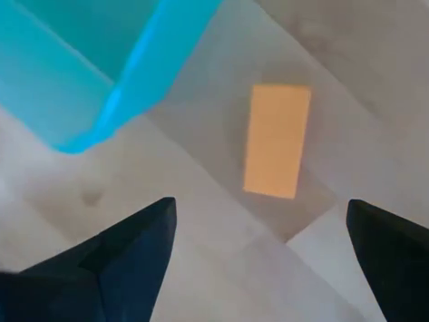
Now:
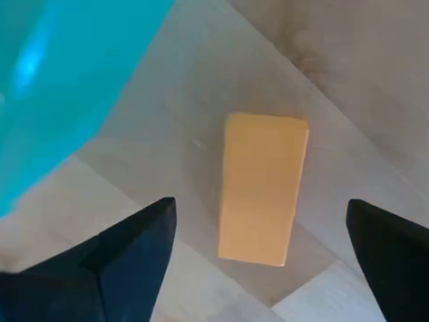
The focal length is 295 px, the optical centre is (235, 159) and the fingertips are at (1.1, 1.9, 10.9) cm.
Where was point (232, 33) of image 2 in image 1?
[259, 25]
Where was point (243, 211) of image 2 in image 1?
[262, 153]
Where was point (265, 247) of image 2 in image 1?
[279, 181]
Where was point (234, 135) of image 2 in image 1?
[257, 101]
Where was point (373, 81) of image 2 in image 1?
[361, 57]
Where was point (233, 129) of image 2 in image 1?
[256, 97]
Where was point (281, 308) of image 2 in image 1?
[294, 244]
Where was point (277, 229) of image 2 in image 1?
[288, 168]
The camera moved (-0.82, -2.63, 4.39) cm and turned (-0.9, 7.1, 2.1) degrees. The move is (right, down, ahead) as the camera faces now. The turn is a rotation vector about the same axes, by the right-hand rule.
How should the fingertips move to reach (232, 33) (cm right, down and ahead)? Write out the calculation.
In image 1: (259, 25)
Lens distortion: small
Without the rotation = (259, 25) rotated by (0.9, -7.1, -2.1) degrees = (217, 19)
Shift in x = 217 - 232 = -15 px
Pixels from centre = 217 - 235 = -18 px
Depth = (focal length × move right - pixels from centre × move ahead) / shift = (295 × (-0.82) - (-18) × 4.39) / (-15) = (-241.9 - (-79.02)) / (-15) = -162.88 / (-15) = 10.9 cm
Right of the camera = (x - centre x) × depth / focal length = (232 - 235) × 10.9 / 295 = -0.1 cm
Down from the camera = (y - centre y) × depth / focal length = (33 - 159) × 10.9 / 295 = -4.7 cm
Offset = (right, down, depth) - fingertips = (-0.1, -4.7, 10.9) - (1.1, 1.9, 10.9) = (-1.2, -6.6, 0.0) cm
Between the fingers? no
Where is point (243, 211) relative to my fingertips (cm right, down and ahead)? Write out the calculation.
In image 1: (262, 153)
Lens distortion: small
Without the rotation = (262, 153) rotated by (0.9, -7.1, -2.1) degrees = (225, 148)
Shift in y = 148 - 211 = -63 px
Pixels from centre = 148 - 159 = -11 px
Depth = (focal length × move down - pixels from centre × move ahead) / shift = (295 × (-2.63) - (-11) × 4.39) / (-63) = (-775.85 - (-48.29)) / (-63) = -727.56 / (-63) = 11.5 cm
Right of the camera = (x - centre x) × depth / focal length = (243 - 235) × 11.5 / 295 = 0.3 cm
Down from the camera = (y - centre y) × depth / focal length = (211 - 159) × 11.5 / 295 = 2.0 cm
Offset = (right, down, depth) - fingertips = (0.3, 2.0, 11.5) - (1.1, 1.9, 10.9) = (-0.8, 0.1, 0.6) cm
Between the fingers? maybe
